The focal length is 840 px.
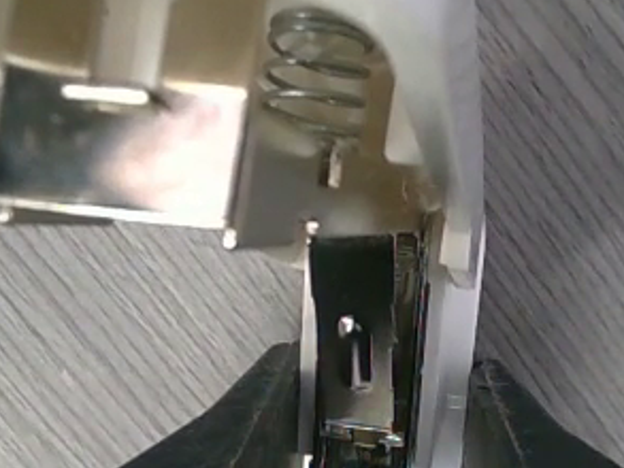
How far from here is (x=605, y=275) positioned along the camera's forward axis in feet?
0.462

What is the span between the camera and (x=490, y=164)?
141 millimetres

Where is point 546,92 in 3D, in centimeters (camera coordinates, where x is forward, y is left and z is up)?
(13.6, -3.9, 2.3)

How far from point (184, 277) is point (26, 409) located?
0.045 metres

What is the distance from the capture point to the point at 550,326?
0.145 meters

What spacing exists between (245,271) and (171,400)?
0.103 ft

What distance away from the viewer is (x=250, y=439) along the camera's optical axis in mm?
99

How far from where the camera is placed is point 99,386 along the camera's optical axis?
16.6 centimetres

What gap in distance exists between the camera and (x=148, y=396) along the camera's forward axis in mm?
165

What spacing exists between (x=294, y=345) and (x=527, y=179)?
5.0 cm

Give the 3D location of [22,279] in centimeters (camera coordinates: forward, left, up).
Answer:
(16.4, 5.4, -0.9)

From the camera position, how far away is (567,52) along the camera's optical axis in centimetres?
13.4

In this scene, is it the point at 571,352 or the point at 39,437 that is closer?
the point at 571,352

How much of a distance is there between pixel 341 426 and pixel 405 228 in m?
0.032

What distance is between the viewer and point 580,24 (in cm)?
13.3

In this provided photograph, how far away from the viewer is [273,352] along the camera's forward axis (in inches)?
5.75

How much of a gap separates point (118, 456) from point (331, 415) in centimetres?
7.0

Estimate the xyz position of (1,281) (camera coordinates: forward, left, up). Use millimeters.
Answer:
(165, 59, -9)
